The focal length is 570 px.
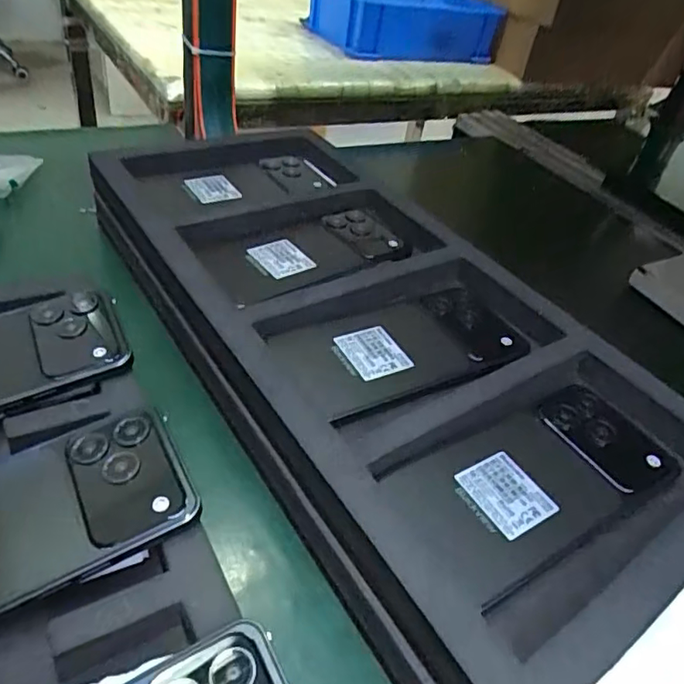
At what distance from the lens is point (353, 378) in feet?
1.083

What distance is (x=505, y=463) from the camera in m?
0.295

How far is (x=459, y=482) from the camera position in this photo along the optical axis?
0.930ft

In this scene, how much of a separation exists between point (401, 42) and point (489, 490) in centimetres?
83.8

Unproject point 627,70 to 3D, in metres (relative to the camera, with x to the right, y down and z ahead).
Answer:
(0.508, -0.483, 1.014)

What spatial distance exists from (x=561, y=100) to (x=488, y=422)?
865 mm

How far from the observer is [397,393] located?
32.9 cm

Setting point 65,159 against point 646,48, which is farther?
point 646,48

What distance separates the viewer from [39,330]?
13.33 inches

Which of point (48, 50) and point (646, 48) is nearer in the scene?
point (646, 48)

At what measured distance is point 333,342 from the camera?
352mm

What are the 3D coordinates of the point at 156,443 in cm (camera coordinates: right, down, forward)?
(-9.3, 5.1, 28.5)

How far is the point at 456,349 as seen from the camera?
0.362 metres

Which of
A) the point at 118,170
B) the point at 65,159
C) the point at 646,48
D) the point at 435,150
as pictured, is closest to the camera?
the point at 118,170

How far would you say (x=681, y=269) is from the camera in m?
0.569

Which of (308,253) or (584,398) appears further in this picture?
(308,253)

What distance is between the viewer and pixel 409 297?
1.278 ft

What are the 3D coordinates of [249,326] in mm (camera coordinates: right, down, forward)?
(-54, -9, 335)

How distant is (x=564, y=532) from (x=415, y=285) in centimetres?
18.8

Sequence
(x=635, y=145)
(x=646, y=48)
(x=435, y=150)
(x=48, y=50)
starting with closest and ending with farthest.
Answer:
(x=435, y=150), (x=646, y=48), (x=635, y=145), (x=48, y=50)

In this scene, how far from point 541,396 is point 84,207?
418 mm

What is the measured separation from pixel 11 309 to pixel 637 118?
1175 mm

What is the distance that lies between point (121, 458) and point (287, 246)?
203 mm
